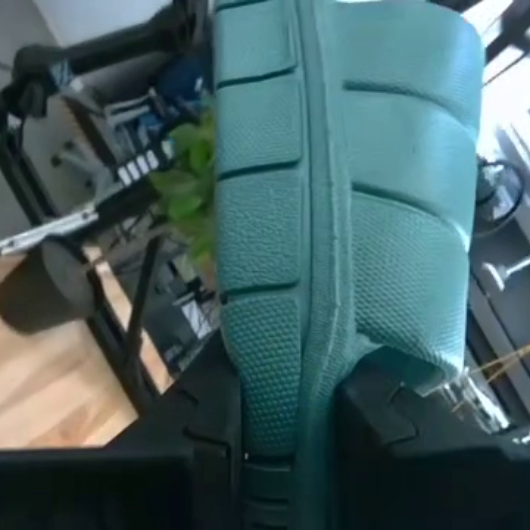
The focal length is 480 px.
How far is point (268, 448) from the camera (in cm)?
8.4
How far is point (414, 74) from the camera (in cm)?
10.1
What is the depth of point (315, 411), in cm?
8.3
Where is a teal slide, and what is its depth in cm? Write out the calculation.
Position in the image: (349, 78)
Opposite edges: (220, 264), (467, 264)
Size in pixels = 467 - 220 = 247 px
Real size ≈ 5.2 cm
Depth = focal length * real size / size in pixels = 480 * 5.2 / 247 = 10.1 cm
